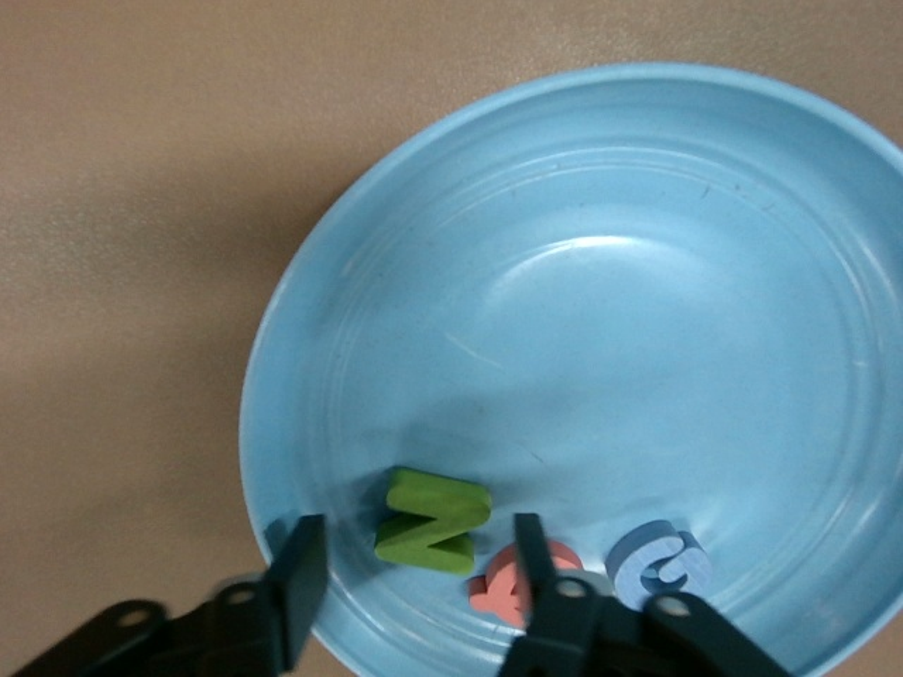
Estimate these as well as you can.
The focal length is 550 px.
Should the jaws be shifted right to match up with the blue plate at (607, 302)? Return JSON. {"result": true}
